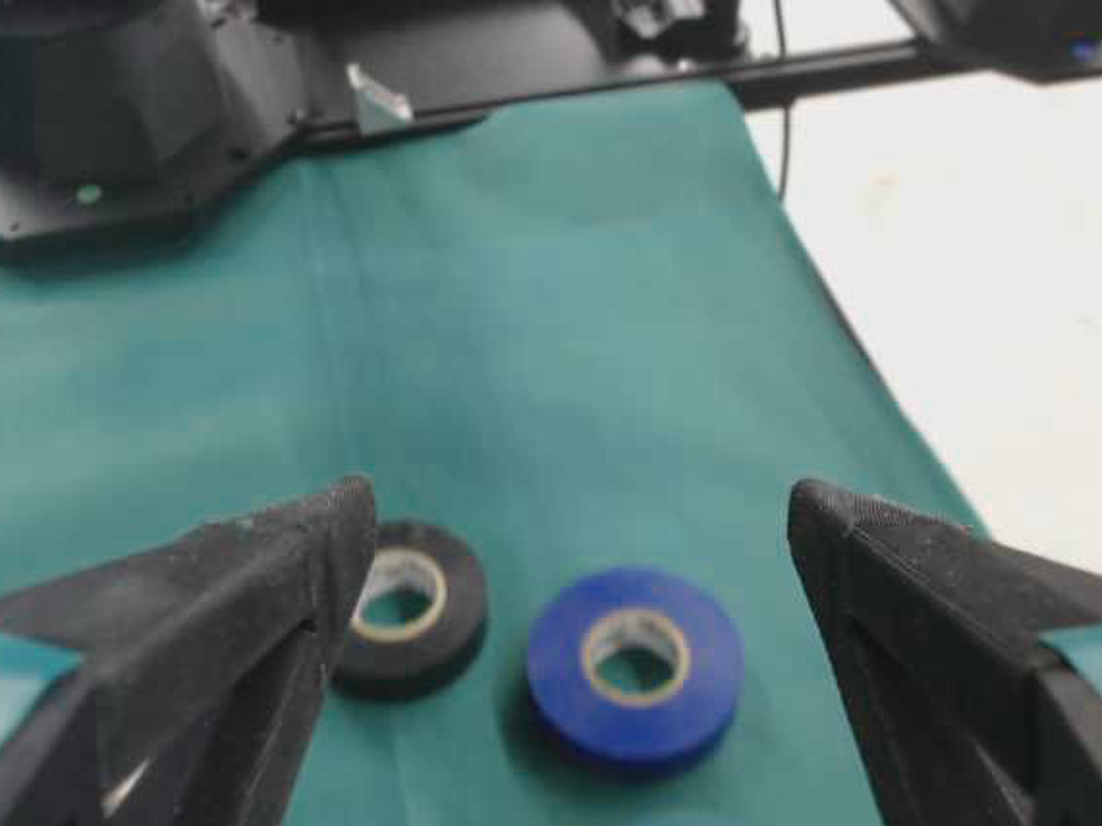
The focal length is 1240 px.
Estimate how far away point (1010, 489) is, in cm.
147.8
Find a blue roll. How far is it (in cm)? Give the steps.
Location: (657, 732)
Endpoints: (529, 643), (737, 695)
Span in pixels = sqrt((737 - 529)^2 + (695 - 643)^2) = 214 px
Real span: about 7.4 cm
Depth = focal length * real span / span in pixels = 1240 * 7.4 / 214 = 42.9 cm
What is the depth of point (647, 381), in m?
0.541
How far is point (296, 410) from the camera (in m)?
0.526
